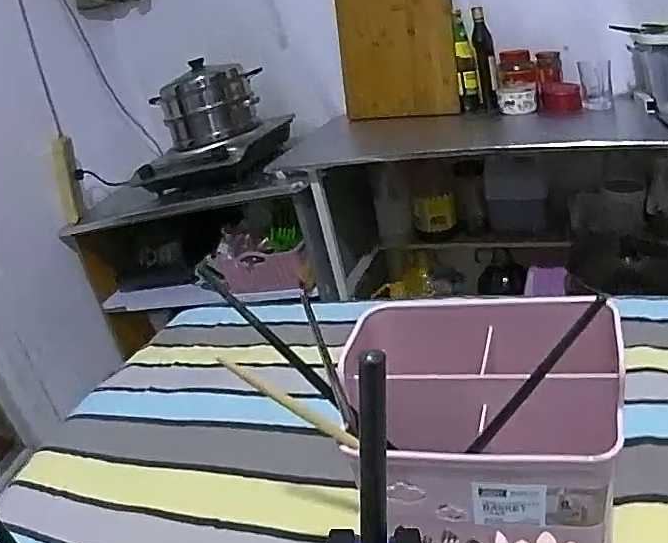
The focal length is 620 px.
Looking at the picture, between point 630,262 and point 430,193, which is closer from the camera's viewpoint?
point 630,262

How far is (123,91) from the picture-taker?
1.797 meters

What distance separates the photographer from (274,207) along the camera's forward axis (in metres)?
1.445

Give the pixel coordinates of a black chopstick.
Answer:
(372,425)

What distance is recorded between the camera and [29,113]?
1.462 meters

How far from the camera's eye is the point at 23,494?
0.494m

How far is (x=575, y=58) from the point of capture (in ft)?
4.647

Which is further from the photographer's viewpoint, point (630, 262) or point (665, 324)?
point (630, 262)

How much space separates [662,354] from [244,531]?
1.257 ft

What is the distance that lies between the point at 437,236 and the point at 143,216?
751 millimetres

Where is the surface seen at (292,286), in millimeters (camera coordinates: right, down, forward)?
(-97, 34, 1450)

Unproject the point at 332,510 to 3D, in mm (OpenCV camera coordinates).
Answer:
(-2, 164, 403)

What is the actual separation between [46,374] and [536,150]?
1329 millimetres

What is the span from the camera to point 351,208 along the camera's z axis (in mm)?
1521

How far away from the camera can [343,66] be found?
1608 millimetres

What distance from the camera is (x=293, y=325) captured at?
697 mm

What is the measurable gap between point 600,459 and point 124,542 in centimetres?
34.8

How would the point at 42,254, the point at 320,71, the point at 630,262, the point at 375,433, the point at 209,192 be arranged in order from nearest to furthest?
the point at 375,433, the point at 630,262, the point at 209,192, the point at 42,254, the point at 320,71
